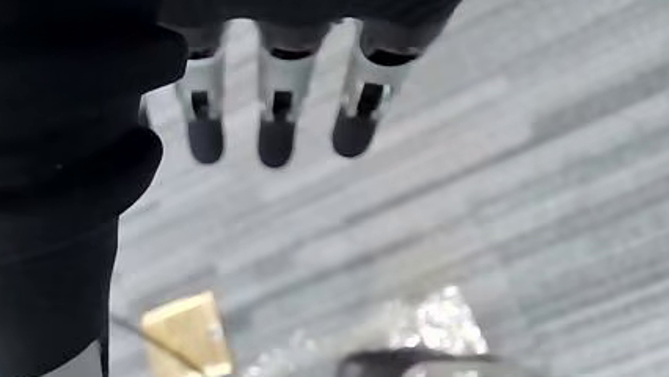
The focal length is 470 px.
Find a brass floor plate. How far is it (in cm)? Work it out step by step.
Position in the image: (206, 347)
Endpoints: (148, 354), (224, 334)
Apparent size = √((224 − 148)² + (354 − 334)²) = 79 px
True size ≈ 11.5 cm
Distance from the camera = focal length × true size / apparent size = 470 × 11.5 / 79 = 68.4 cm
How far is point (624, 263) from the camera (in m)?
0.563
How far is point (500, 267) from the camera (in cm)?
58.8
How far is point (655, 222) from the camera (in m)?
0.561
